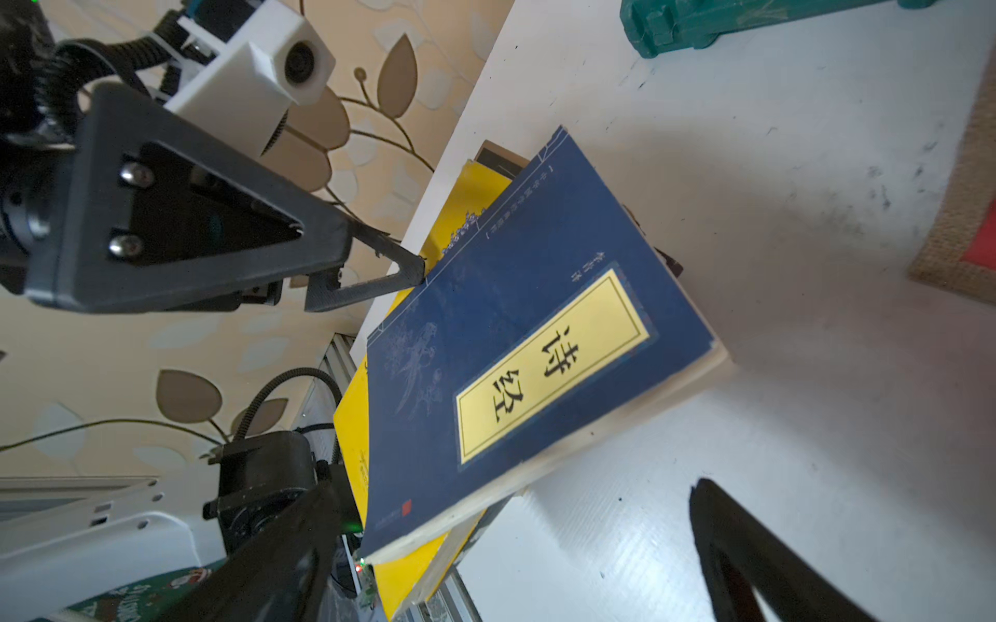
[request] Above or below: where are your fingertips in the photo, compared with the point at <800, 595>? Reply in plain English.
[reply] The fingertips appear above the point at <800, 595> in the photo.
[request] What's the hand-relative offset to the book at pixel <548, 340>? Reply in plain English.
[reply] 1.5 cm right, 1.8 cm up and 5.0 cm forward to reach the book at pixel <548, 340>.
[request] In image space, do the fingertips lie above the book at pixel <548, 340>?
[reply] No.
